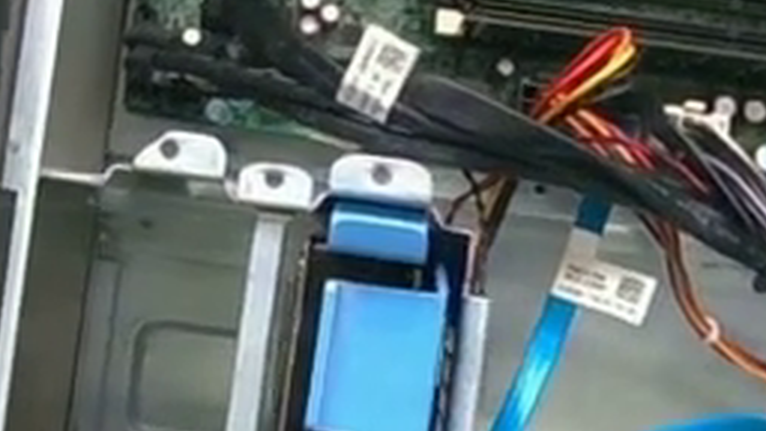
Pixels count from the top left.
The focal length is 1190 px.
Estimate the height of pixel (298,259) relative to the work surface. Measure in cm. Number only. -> 14.7
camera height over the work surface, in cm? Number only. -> 35.7
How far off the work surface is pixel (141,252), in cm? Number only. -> 0.0
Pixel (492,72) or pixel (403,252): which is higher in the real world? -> pixel (403,252)
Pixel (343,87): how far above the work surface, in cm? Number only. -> 8.3
